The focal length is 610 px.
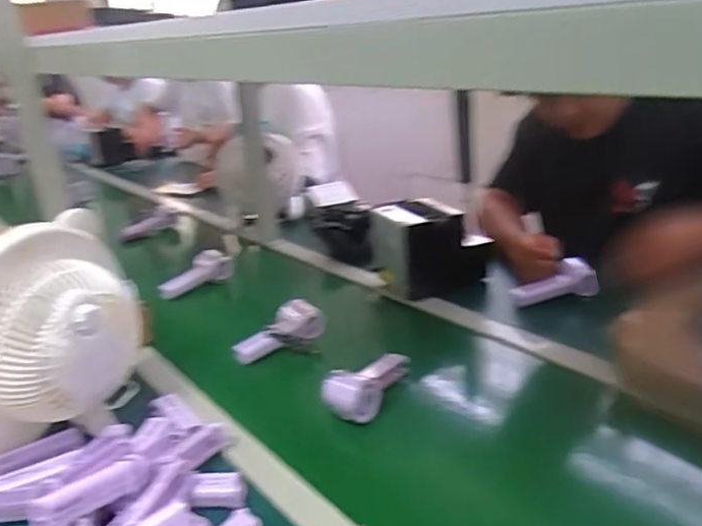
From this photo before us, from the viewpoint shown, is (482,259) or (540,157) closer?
(482,259)

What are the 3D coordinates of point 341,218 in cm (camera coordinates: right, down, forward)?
(-2.2, -10.2, 139.7)

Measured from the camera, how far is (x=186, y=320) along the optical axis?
4.354 feet

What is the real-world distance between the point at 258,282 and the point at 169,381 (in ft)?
1.656

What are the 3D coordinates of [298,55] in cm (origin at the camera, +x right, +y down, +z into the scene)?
(-3.9, -15.5, 45.6)

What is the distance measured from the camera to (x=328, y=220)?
144.4 cm

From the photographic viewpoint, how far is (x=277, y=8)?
1.532 ft

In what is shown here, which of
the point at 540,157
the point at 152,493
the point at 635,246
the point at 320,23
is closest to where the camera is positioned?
the point at 320,23

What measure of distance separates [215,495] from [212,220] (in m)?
1.159

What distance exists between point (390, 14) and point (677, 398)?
60.4 centimetres

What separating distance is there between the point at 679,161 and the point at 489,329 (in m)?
0.459

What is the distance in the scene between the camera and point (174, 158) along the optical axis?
260.1 centimetres

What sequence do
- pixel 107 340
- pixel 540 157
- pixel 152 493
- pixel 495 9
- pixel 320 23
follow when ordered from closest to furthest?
pixel 495 9
pixel 320 23
pixel 152 493
pixel 107 340
pixel 540 157

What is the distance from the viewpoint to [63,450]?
760 millimetres

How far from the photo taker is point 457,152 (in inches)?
100.78

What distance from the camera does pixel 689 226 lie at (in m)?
1.022

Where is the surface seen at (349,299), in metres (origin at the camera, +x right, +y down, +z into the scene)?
(-0.003, 0.075, 1.248)

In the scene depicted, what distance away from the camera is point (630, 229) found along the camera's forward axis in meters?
1.075

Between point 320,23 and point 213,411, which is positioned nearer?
point 320,23

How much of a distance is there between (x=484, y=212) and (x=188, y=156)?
162.0cm

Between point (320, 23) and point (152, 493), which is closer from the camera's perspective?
point (320, 23)

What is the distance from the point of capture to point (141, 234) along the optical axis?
64.54 inches

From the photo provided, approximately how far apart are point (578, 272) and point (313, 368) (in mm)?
483
